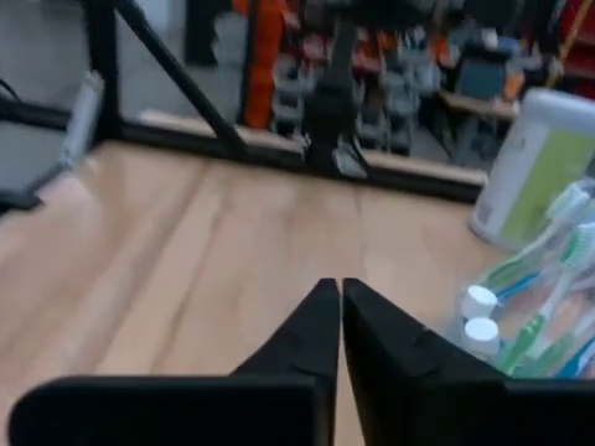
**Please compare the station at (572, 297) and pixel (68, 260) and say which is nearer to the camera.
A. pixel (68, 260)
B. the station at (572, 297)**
B

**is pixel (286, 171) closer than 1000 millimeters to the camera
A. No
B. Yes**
B

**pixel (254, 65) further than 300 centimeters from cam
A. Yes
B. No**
B

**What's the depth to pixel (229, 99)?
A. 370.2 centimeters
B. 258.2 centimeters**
B

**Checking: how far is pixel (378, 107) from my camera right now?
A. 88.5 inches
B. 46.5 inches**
A

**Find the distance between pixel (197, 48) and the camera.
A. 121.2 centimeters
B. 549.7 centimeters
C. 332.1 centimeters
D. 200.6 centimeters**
C

